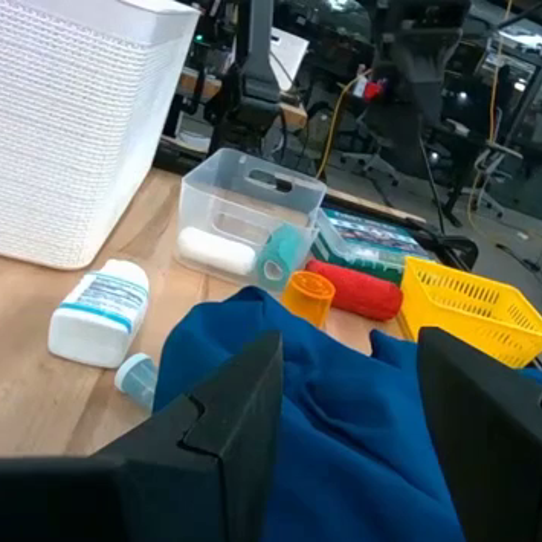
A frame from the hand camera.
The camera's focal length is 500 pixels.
Suppose both were swapped for identical balls at the same spots. Which ball would appear larger, the red roll near 368,296 or the white bottle near 96,318? Answer in JSON. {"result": "the white bottle"}
A time-of-flight sensor at the camera times light round trips. Which gives the longer round trip: the white bottle near 96,318 or the teal roll near 280,258? Answer in JSON. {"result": "the teal roll"}
Which image direction, left or right, takes a centred tool toward the red roll near 368,296? Answer in JSON. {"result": "right"}
Which direction, left or right, would you tug the white bottle near 96,318 to get it farther from the middle of the image? Answer in JSON. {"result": "left"}
